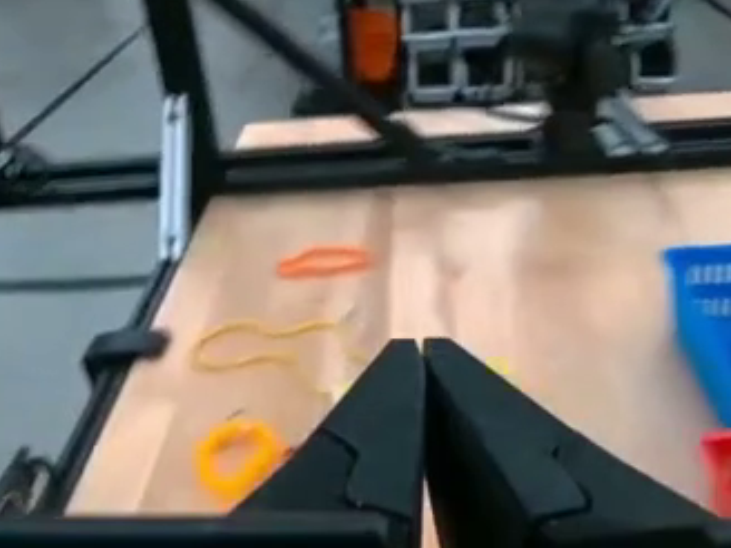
point (687, 63) depth from viewpoint (inches) = 120.0
point (478, 179)/point (90, 411) farther from lens = point (478, 179)
d(point (498, 428), point (478, 179)) (inches) = 25.1
closer: point (23, 326) or point (498, 428) = point (498, 428)
point (145, 451) depth value (inches) = 17.7
line length point (23, 326) to point (687, 63) (inches) = 108.1
distance from camera to point (226, 81) (inches) = 128.3
